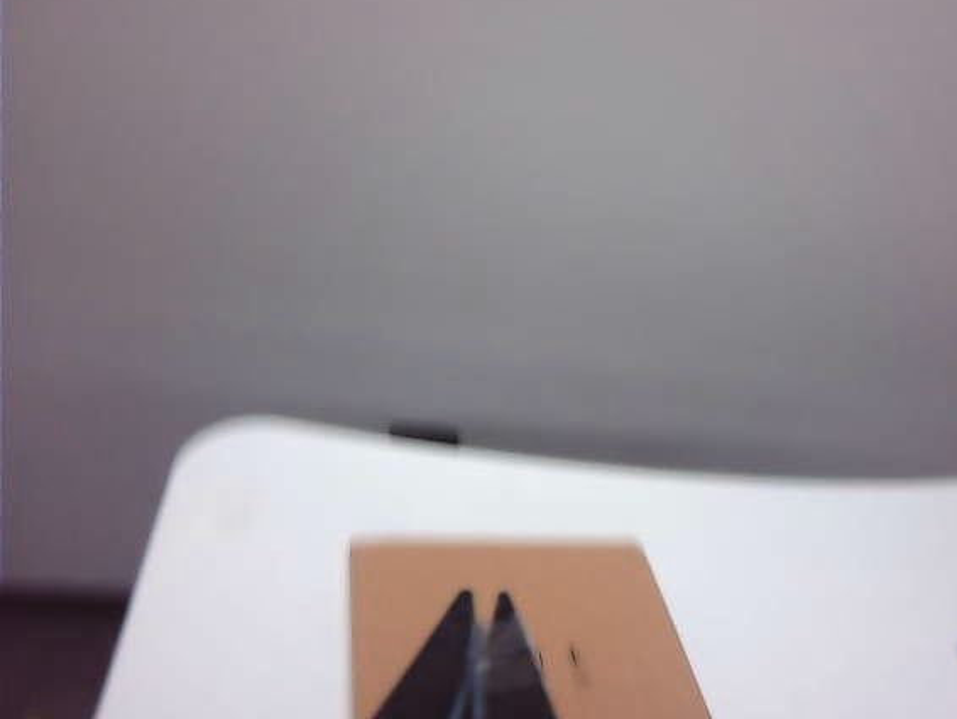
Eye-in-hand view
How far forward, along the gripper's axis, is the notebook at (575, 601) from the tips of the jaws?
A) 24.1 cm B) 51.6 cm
A
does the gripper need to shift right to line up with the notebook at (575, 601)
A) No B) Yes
B
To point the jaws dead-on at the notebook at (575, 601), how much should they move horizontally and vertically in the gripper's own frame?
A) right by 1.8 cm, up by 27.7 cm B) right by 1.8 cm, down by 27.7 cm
B
